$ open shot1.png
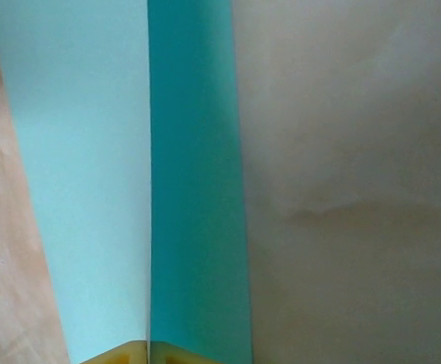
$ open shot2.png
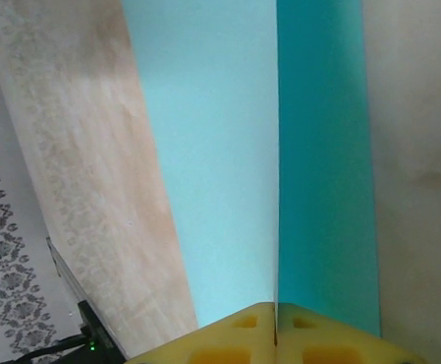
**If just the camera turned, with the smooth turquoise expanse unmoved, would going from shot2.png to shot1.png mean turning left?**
no

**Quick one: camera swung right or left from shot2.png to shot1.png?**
right

